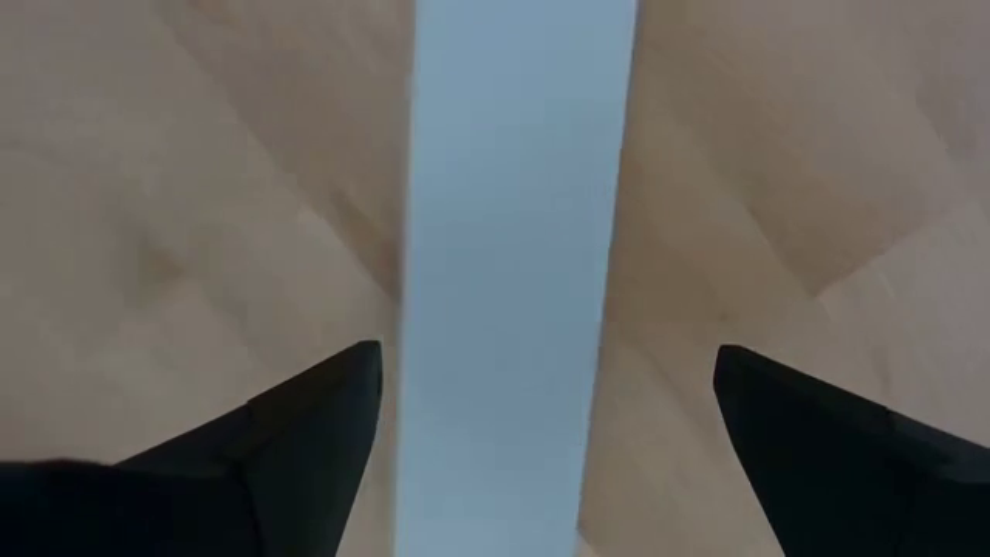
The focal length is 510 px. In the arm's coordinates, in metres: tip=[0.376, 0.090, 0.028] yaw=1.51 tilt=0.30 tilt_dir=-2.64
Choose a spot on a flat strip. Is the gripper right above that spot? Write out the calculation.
Flat strip: at (511, 246)
Where the gripper would land: (552, 345)
Offset right in the picture: about -0.011 m
Offset up in the picture: about 0.025 m
Picture right, in the arm's axes = (cos(yaw), sin(yaw)) = (cos(1.51), sin(1.51)) = (0.061, 0.998)
Picture up, in the arm's axes = (-sin(yaw), cos(yaw)) = (-0.998, 0.061)
Move = offset right * picture right + offset up * picture up = -0.011 * (0.061, 0.998) + 0.025 * (-0.998, 0.061) = (-0.026, -0.009) m
Target = tip + move = (0.376, 0.090) + (-0.026, -0.009) = (0.350, 0.081) m
Distance to move = sqrt((-0.026)^2 + (-0.009)^2) = 0.028 m
Lined up (within 0.02 m)? 0.028 >= 0.02, so no
